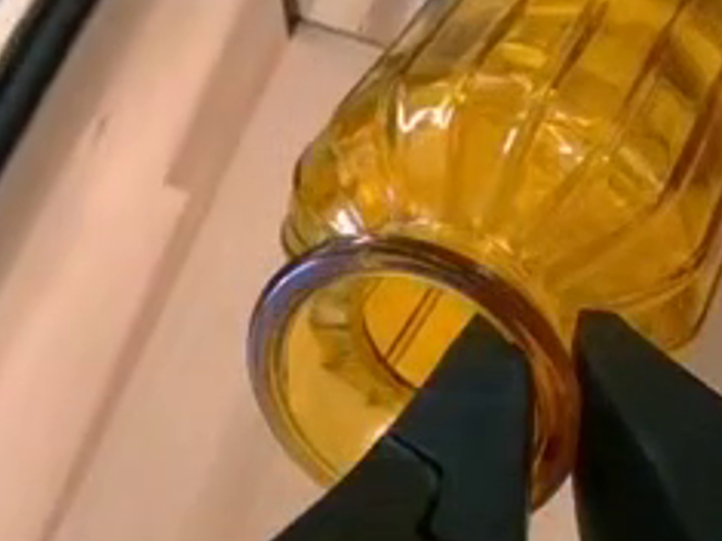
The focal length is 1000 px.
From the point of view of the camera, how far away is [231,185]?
1.526 ft

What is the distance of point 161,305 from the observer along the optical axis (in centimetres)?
45.2

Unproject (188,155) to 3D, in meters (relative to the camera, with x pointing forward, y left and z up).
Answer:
(0.471, 0.078, 0.054)

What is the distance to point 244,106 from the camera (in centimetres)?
47.6

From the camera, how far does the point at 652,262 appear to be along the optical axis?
0.117 metres

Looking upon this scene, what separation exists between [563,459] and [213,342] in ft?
1.180

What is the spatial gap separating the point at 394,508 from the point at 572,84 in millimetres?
69

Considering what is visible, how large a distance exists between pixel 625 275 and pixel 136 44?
413 millimetres

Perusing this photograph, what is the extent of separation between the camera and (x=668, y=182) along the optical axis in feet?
0.392

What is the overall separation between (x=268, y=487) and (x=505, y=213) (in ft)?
1.109

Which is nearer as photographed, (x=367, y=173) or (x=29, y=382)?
(x=367, y=173)

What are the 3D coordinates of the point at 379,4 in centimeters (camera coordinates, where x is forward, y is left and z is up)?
(48.9, -1.0, 13.3)

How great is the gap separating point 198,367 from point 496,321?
0.356 meters

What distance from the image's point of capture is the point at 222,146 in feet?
1.546

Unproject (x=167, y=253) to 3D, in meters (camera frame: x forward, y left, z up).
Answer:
(0.459, 0.085, 0.008)

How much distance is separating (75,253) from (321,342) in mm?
362

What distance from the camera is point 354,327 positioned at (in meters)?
0.118

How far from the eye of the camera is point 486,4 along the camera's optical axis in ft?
0.427

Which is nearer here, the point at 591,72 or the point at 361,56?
the point at 591,72

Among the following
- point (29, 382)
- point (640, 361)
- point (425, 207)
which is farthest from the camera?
point (29, 382)

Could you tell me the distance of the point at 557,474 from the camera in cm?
9.6

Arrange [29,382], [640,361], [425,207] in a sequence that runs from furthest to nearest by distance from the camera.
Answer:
1. [29,382]
2. [425,207]
3. [640,361]
